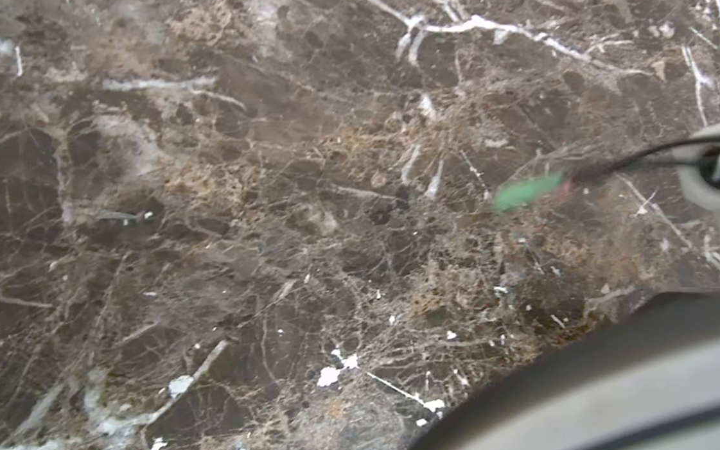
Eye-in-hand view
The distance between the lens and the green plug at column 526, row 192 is 25.6 centimeters.
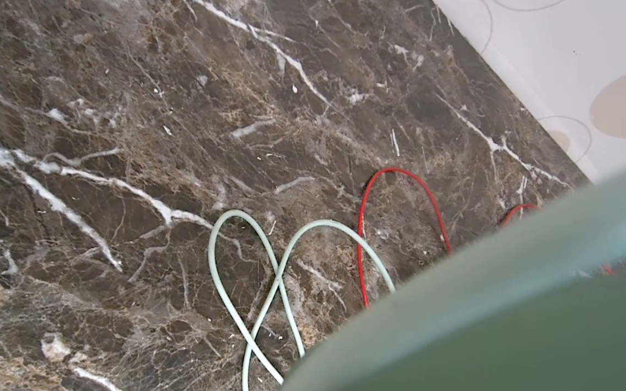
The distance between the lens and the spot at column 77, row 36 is 24.1 centimeters.
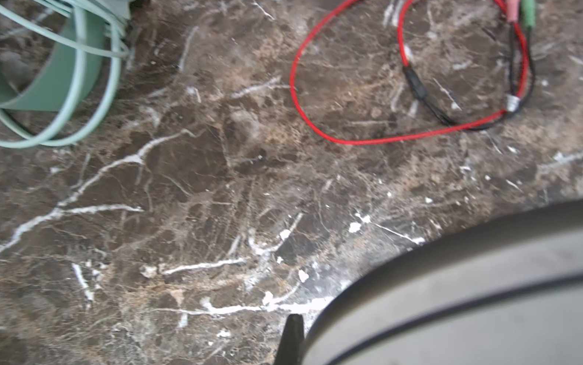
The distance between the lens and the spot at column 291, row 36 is 22.7 centimeters.
